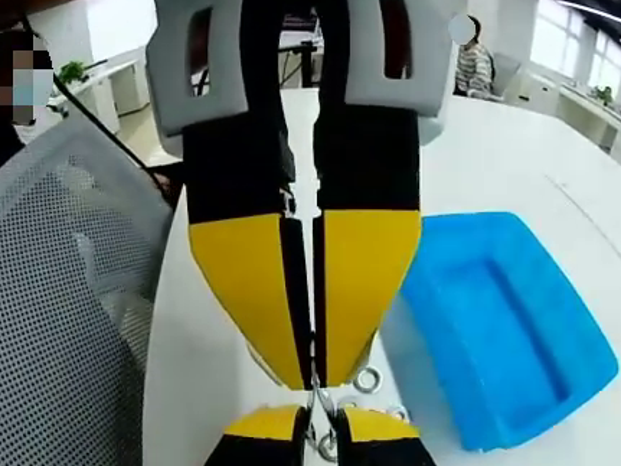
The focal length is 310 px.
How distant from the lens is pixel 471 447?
126mm

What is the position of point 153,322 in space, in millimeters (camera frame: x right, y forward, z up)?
(-124, 209, -66)

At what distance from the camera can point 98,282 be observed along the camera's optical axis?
201 millimetres

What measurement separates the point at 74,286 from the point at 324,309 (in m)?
0.213

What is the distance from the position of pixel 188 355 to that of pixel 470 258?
0.246 m

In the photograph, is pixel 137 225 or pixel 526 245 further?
pixel 137 225

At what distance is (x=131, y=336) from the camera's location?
215 millimetres

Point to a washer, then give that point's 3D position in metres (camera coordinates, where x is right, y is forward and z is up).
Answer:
(368, 380), at (0.036, 0.175, -0.093)

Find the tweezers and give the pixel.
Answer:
[326, 406]

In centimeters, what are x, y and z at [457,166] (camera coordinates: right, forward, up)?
(21.1, 40.1, 10.2)

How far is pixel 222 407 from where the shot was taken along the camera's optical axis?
0.161m

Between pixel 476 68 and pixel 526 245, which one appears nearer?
pixel 526 245

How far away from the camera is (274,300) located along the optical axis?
6.5cm

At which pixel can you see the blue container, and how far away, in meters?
(512, 308), 0.210 meters

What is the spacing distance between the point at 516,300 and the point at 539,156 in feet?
1.468

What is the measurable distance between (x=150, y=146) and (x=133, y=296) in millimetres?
2587

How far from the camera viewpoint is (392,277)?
0.063 m

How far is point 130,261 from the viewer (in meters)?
0.244

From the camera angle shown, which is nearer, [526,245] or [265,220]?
[265,220]

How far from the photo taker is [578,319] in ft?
0.493
